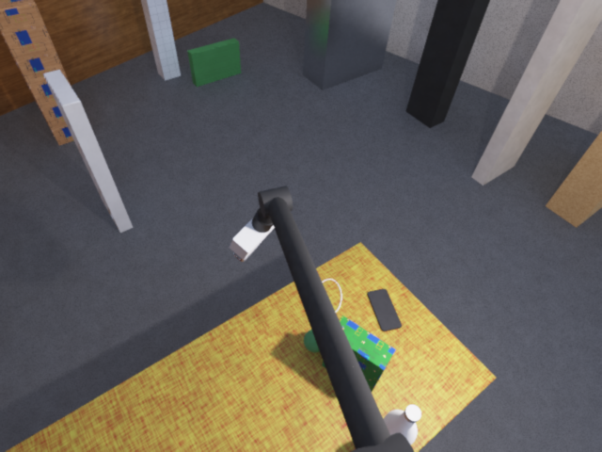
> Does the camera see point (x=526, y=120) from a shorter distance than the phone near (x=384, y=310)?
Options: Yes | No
No
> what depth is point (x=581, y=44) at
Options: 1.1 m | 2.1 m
2.1 m
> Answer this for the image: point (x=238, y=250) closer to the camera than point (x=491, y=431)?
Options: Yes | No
Yes
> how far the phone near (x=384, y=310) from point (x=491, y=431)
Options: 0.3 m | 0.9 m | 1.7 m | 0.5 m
0.9 m
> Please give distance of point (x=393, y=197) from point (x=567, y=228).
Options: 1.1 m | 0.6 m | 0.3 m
1.1 m
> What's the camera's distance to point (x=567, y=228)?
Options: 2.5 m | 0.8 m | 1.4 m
2.5 m
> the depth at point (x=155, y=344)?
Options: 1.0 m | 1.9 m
1.9 m
